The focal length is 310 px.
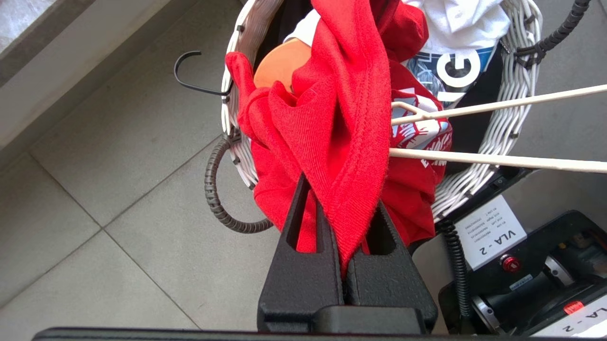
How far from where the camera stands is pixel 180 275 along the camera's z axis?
2.650 ft

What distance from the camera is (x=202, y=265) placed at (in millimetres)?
803

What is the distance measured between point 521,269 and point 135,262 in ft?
2.80

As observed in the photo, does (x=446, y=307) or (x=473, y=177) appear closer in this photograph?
(x=473, y=177)

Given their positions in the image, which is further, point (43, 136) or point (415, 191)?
point (43, 136)

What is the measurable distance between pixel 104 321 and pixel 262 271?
0.45 metres

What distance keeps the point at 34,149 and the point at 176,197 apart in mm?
335

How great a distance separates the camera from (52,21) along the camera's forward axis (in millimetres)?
413

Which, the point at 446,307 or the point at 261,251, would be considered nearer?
the point at 446,307

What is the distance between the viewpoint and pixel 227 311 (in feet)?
2.77

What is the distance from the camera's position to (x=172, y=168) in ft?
2.42

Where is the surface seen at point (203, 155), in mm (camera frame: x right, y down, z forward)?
(-240, -47, 731)

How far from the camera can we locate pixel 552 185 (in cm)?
48.4

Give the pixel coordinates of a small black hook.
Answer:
(175, 71)

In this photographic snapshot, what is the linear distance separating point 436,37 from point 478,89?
82 millimetres

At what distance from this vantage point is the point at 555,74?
2.254 feet

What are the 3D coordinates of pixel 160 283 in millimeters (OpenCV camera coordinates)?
(-382, 288, 812)

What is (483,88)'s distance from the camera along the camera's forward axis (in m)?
0.38
